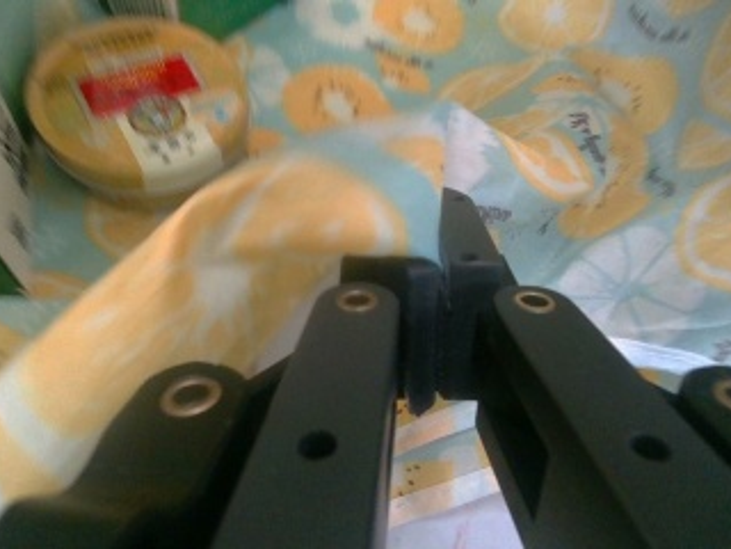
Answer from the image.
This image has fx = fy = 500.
I'm trying to figure out if the point at (474, 289) or the point at (341, 488) is closer to the camera. Which?
The point at (341, 488)
Along the viewing direction, how far away is the point at (458, 319) (m)? A rough figure will do.
0.09 m
distance from camera to the point at (428, 346) (m)? A rough figure will do.
0.09 m
what depth is the point at (375, 339) at
[m] A rough figure will do.
0.07 m
Need the farther of the point at (389, 325) and the point at (649, 426) from the camera.
The point at (389, 325)
